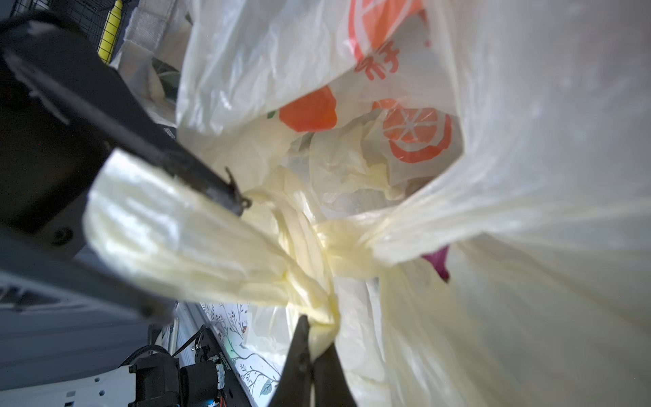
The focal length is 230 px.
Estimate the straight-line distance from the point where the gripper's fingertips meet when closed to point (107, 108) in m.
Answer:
0.100

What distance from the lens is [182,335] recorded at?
56.6cm

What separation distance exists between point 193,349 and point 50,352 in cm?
30.3

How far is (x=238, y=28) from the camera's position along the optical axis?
0.211ft

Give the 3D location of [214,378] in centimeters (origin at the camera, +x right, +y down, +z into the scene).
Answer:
(-16.9, 28.6, 38.6)

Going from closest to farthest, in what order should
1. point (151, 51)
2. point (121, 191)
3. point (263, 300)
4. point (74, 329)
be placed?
point (121, 191)
point (263, 300)
point (151, 51)
point (74, 329)

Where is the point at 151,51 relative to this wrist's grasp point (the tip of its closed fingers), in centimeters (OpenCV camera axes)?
(-18.6, -21.0, 16.8)

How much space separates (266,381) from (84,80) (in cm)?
39.7

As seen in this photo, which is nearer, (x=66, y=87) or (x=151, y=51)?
(x=66, y=87)

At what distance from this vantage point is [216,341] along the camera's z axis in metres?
0.458

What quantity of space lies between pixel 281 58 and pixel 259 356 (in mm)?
406

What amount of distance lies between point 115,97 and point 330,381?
0.331 ft

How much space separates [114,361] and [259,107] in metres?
0.803

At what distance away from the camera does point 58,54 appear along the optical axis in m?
0.071

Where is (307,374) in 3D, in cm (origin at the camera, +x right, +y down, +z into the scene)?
(-0.2, 4.7, 6.5)

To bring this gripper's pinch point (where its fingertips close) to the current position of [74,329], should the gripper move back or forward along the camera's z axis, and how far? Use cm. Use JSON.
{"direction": "forward", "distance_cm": 41.8}

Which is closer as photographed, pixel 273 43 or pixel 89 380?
pixel 273 43

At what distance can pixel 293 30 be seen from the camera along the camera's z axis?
6.5 cm

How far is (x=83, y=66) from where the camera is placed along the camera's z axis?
0.072 meters

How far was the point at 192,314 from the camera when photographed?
55.7 centimetres

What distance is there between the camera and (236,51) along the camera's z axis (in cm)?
6.6

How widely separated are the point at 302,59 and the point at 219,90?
2.7 centimetres

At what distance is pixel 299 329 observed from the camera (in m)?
0.077

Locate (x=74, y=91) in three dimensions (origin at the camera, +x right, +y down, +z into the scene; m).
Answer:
(-0.071, -0.030, 0.067)

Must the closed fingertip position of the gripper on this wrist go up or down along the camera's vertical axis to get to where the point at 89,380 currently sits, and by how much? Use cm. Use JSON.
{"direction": "down", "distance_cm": 16.5}

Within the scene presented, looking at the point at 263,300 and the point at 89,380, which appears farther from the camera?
the point at 89,380

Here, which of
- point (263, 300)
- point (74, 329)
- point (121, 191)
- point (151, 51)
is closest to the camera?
point (121, 191)
